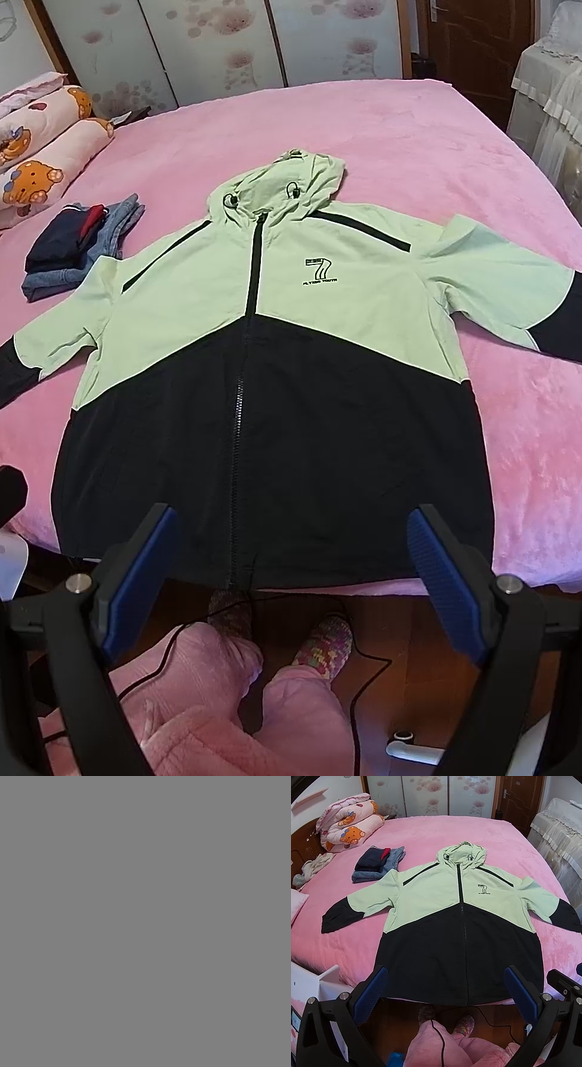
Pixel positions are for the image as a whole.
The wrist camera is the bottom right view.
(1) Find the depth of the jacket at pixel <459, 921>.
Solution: 45.0 cm
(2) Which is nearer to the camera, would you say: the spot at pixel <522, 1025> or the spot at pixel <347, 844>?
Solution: The spot at pixel <522, 1025>
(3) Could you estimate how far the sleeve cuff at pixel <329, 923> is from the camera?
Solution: 49.6 cm
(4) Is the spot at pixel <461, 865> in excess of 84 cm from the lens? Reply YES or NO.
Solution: NO
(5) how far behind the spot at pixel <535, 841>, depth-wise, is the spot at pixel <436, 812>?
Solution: 44.8 cm
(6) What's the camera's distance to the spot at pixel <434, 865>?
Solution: 62.3 cm
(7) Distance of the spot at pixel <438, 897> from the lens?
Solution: 52.0 cm
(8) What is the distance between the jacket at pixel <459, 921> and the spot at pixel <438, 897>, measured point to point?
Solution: 13.5 cm
